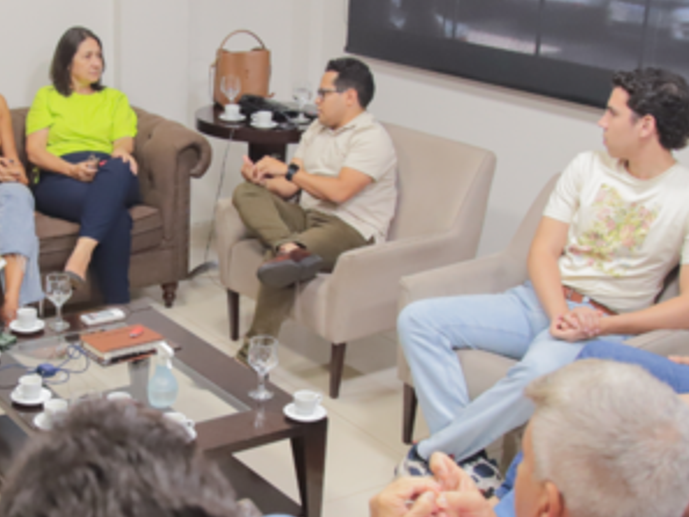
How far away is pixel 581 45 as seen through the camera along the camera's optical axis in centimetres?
439

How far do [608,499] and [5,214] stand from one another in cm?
303

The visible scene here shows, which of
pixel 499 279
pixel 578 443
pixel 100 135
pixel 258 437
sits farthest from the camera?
pixel 100 135

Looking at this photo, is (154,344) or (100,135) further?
(100,135)

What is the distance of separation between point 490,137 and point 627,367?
11.4 ft

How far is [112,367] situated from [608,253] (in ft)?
4.90

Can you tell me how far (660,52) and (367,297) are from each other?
1.39 m

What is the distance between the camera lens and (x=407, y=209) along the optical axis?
417 centimetres

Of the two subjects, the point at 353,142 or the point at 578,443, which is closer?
the point at 578,443

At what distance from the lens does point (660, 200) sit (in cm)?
328

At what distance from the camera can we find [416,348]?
3.31 meters

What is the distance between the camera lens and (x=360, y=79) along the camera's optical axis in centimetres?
406

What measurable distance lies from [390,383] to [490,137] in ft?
4.43

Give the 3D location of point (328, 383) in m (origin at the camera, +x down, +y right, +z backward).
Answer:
(0.45, -0.06, -3.98)

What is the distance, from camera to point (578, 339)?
320cm

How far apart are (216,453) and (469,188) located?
5.17 ft

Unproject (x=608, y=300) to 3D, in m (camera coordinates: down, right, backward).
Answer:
(0.12, 0.76, -3.36)

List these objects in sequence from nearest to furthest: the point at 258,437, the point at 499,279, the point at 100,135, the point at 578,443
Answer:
the point at 578,443
the point at 258,437
the point at 499,279
the point at 100,135

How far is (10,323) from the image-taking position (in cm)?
345

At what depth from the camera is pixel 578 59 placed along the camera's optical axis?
14.5 feet

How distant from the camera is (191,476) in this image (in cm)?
102

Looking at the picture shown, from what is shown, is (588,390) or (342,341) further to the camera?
(342,341)

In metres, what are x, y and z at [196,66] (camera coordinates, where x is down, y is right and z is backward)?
(-0.96, -0.74, -5.38)
